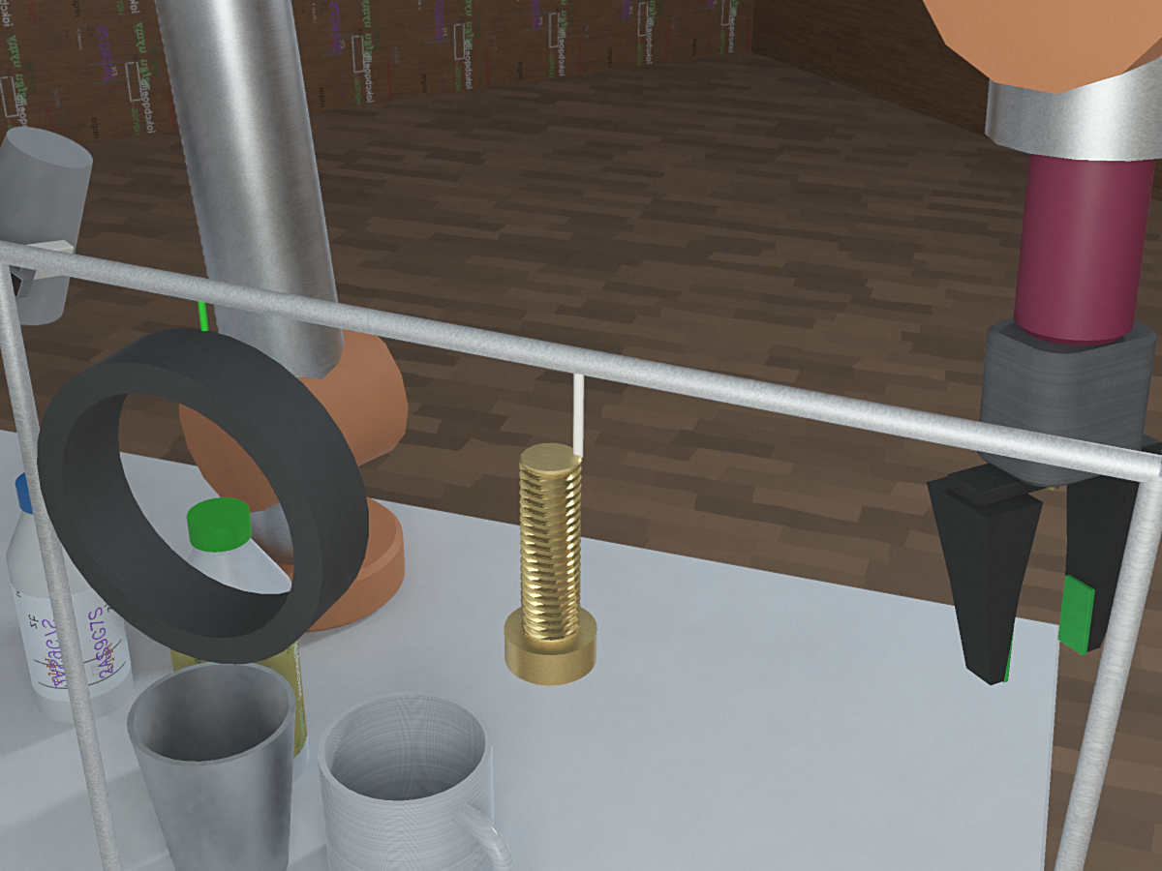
Which lies at a shorter distance from the camera: the cup at pixel (225, 793) or the point at (799, 255)? Answer: The cup at pixel (225, 793)
Where along the depth axis is the bolt at pixel (550, 574), counting from the camera in inches? Answer: 14.6 in
Of the two, the point at (205, 446) and the point at (441, 59), which is closest to the camera? Answer: The point at (205, 446)
From the camera's point of view, is the point at (419, 676) or the point at (386, 742) farther away? Answer: The point at (419, 676)
